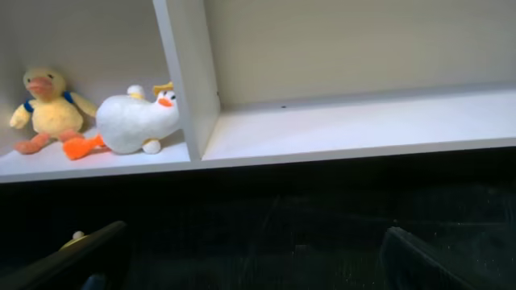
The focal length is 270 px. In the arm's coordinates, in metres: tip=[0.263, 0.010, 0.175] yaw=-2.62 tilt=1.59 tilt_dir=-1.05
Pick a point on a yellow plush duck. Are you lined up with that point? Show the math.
Yellow plush duck: at (56, 116)
Going straight down, the gripper lands: below the picture
Gap right in the picture ≈ -0.317 m
Gap up in the picture ≈ 0.297 m
Picture right, in the arm's axes = (cos(yaw), sin(yaw)) = (cos(-2.62), sin(-2.62)) = (-0.867, -0.498)
Picture up, in the arm's axes = (-sin(yaw), cos(yaw)) = (0.498, -0.867)
Move = gap right × picture right + gap up × picture up = -0.317 × (-0.867, -0.498) + 0.297 × (0.498, -0.867) = (0.423, -0.100) m
Target = tip + move = (0.263, 0.010) + (0.423, -0.100) = (0.686, -0.090) m
Length of the move = √(0.423² + (-0.100)²) = 0.435 m
Lined up (within 0.02 m)? 0.435 ≥ 0.02, so no
